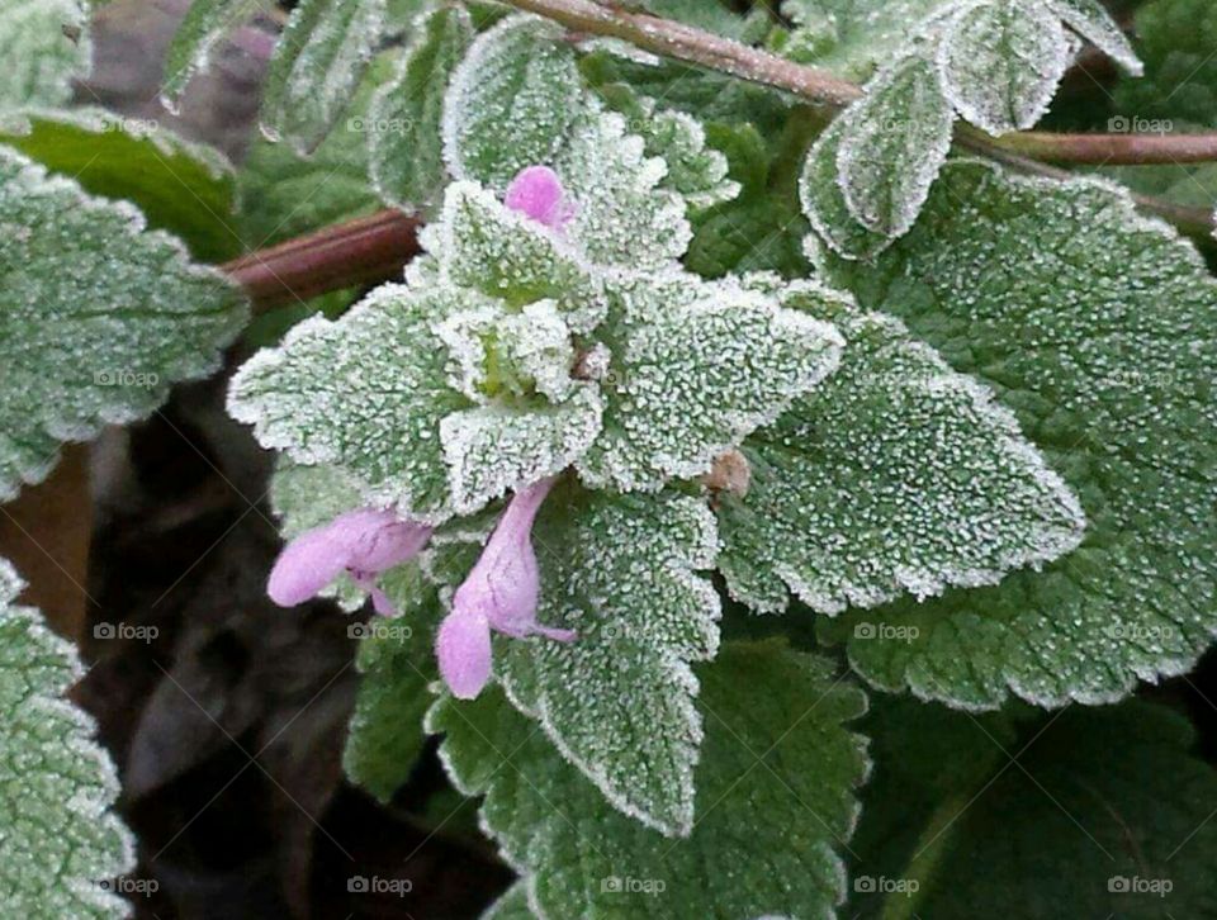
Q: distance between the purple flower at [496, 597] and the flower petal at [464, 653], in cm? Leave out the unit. 0.4
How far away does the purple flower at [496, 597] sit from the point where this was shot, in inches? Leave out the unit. 5.2
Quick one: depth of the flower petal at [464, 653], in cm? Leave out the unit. 13.2
